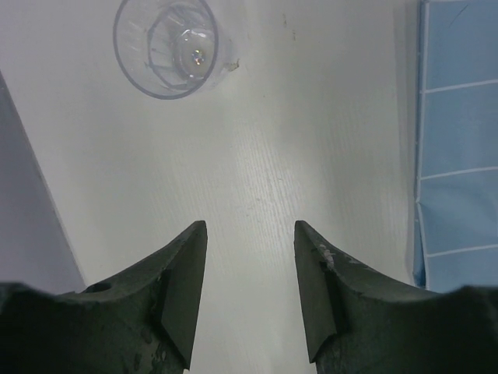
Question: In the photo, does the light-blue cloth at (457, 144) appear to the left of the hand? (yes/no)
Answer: no

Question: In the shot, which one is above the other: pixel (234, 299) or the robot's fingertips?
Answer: the robot's fingertips

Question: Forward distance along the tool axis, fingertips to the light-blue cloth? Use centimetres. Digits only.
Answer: 13.8

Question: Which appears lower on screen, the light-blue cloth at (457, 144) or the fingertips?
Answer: the fingertips

